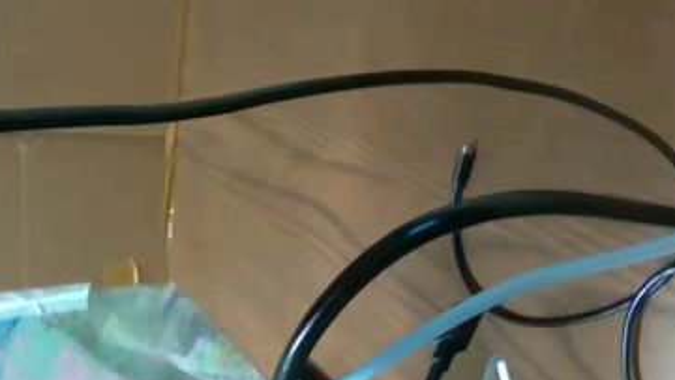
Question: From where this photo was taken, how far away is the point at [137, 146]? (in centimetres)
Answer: 80.3

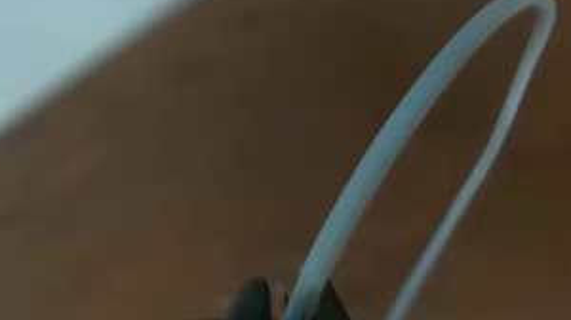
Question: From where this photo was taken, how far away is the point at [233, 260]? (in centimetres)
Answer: 52.7

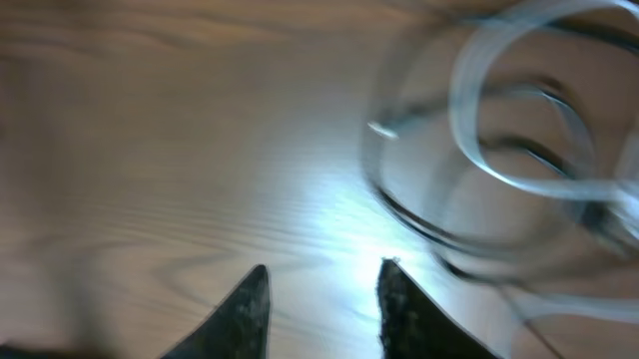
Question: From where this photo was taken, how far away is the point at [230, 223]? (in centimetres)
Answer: 29.1

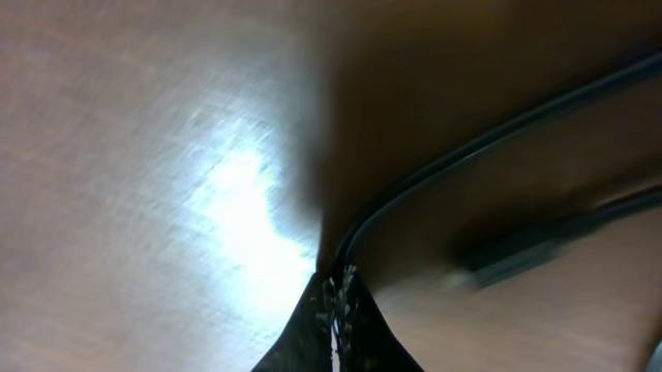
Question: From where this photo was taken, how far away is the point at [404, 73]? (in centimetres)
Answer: 7.2

